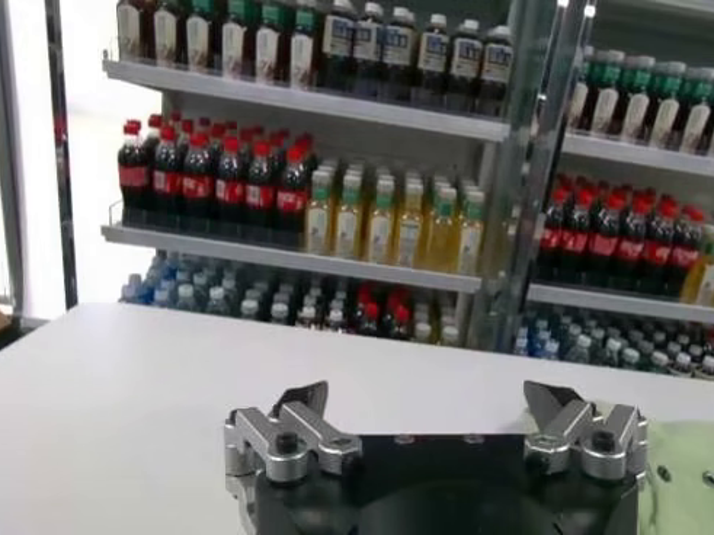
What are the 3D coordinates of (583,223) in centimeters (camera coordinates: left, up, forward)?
(-54.3, 10.6, 110.1)

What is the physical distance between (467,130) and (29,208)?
1661 mm

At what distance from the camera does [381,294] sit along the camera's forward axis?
1.29m

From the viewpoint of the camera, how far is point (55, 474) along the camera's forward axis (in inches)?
14.53

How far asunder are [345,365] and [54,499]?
0.29 metres

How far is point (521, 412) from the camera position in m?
0.51

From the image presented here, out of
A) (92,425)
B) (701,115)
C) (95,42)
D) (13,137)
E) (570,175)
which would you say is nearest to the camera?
(92,425)

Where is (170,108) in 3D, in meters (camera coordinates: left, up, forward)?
(0.521, 0.448, 1.408)

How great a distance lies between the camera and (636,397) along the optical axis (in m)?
0.56

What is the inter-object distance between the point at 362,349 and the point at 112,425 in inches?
10.87

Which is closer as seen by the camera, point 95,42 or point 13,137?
point 95,42

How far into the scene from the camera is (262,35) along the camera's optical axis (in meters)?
1.05

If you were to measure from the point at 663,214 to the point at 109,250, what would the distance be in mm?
1792

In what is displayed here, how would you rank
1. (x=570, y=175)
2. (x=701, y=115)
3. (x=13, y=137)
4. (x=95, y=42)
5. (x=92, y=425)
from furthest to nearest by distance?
(x=13, y=137)
(x=95, y=42)
(x=570, y=175)
(x=701, y=115)
(x=92, y=425)

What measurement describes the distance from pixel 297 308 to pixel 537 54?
821 millimetres

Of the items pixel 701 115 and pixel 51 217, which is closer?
pixel 701 115

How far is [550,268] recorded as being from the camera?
1.14 meters

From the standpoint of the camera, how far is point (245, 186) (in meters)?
1.12

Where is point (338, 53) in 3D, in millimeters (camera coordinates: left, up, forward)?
(38, 465, 1055)

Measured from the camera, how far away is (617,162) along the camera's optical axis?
1.34 m

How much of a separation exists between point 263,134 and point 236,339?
2.993 ft

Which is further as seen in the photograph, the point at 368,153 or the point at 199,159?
the point at 368,153

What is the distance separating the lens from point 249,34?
3.505 feet
